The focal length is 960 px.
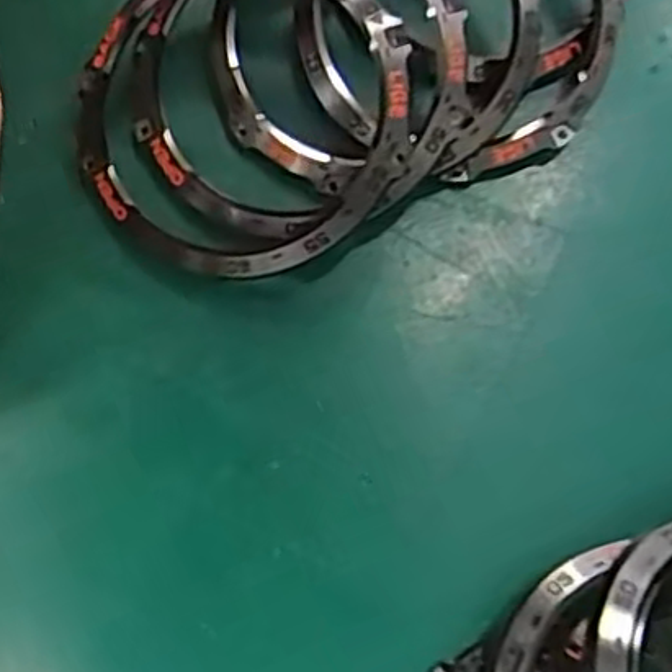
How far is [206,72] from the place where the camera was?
0.14 metres

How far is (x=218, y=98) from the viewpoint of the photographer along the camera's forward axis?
14.3 centimetres

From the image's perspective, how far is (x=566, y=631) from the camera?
118 millimetres

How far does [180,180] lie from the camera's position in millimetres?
139

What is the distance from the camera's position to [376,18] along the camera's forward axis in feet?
0.43

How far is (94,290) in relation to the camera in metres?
0.14

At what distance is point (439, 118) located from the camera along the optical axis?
0.439 ft

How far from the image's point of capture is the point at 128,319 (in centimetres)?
13.8

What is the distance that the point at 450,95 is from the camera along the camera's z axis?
13.3 centimetres
